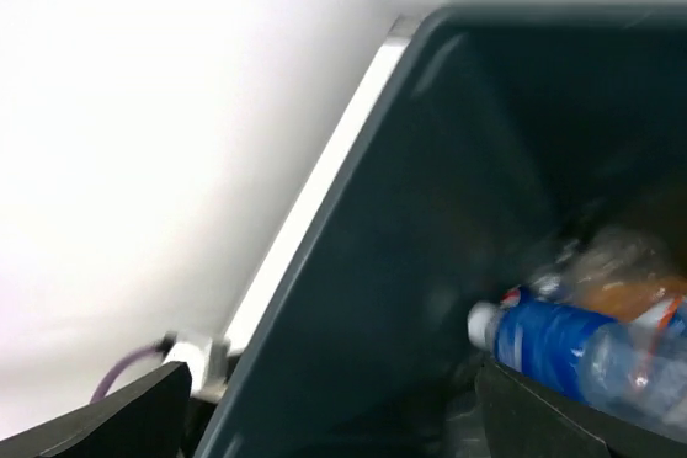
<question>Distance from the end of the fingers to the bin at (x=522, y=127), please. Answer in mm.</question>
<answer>250</answer>
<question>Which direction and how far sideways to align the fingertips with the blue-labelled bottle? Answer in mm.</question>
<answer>208 to the right</answer>
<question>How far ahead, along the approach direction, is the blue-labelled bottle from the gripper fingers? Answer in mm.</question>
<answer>82</answer>
